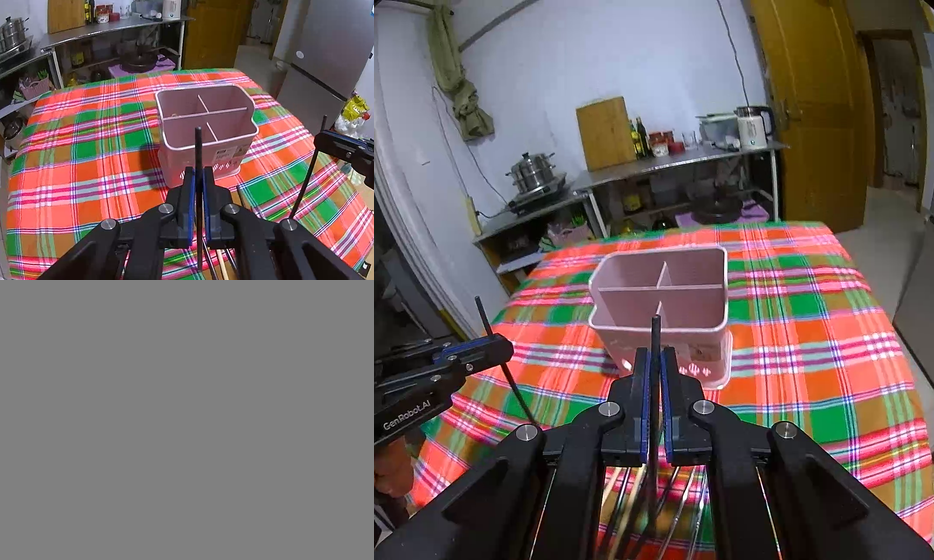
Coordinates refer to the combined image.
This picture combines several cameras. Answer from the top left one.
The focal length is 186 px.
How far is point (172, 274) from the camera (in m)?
0.199
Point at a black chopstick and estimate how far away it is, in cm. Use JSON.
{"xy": [198, 154], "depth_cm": 11.3}
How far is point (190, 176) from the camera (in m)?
0.107
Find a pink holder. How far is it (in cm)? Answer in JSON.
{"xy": [207, 130], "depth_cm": 29.5}
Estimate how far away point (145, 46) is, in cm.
151.9
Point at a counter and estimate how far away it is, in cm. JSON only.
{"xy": [82, 154], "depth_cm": 31.7}
